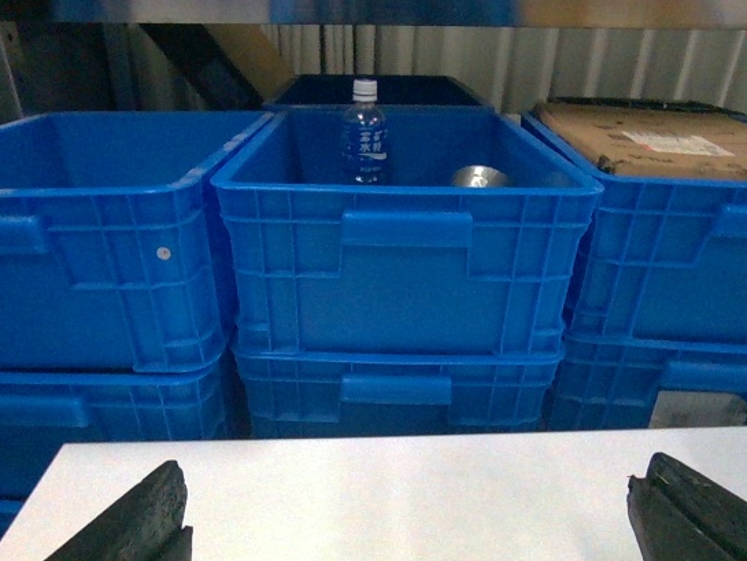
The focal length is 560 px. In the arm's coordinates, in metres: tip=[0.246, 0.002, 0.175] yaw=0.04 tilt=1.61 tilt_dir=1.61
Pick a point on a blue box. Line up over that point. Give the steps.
Blue box: at (414, 266)
Where the gripper would land: below the image
Gap right in the image ~ 0.034 m
Gap up in the image ~ 0.362 m
Image right, in the arm's axes = (cos(yaw), sin(yaw)) = (cos(0.04), sin(0.04)) = (0.999, 0.040)
Image up, in the arm's axes = (-sin(yaw), cos(yaw)) = (-0.040, 0.999)
Move = gap right * image right + gap up * image up = 0.034 * (0.999, 0.040) + 0.362 * (-0.040, 0.999) = (0.019, 0.363) m
Target = tip + move = (0.246, 0.002) + (0.019, 0.363) = (0.265, 0.365) m
Length of the move = sqrt(0.019**2 + 0.363**2) = 0.363 m
Lined up already (within 0.02 m)? 0.363 >= 0.02, so no
